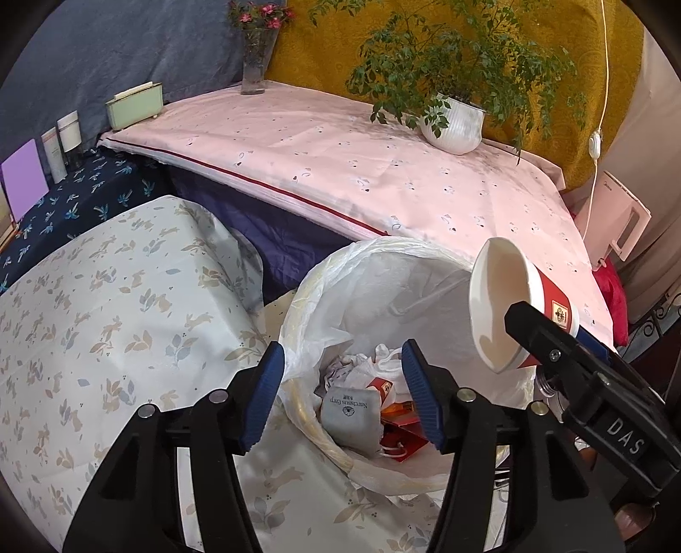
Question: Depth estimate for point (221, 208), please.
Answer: The depth is 629mm.

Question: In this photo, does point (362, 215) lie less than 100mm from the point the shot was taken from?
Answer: nope

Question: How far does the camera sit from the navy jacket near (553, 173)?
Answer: This photo doesn't show any navy jacket.

